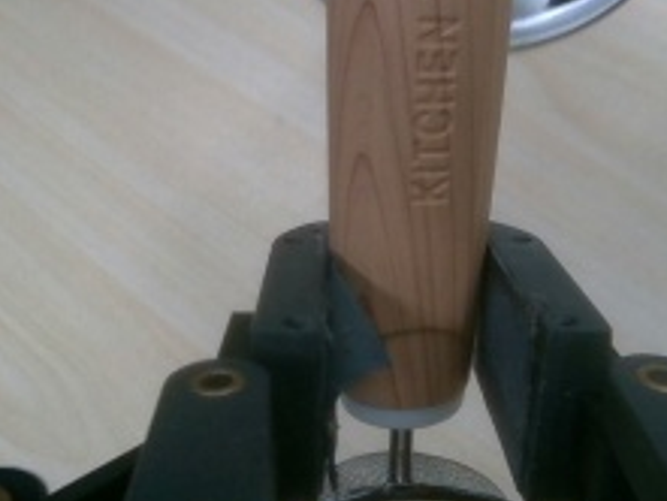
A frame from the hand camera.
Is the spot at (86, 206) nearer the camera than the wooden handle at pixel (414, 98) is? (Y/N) N
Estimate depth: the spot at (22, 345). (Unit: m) 0.230
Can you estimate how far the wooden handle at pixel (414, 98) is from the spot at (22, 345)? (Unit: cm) 19.9
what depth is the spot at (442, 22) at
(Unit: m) 0.074
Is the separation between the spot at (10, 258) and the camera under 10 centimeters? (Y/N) N
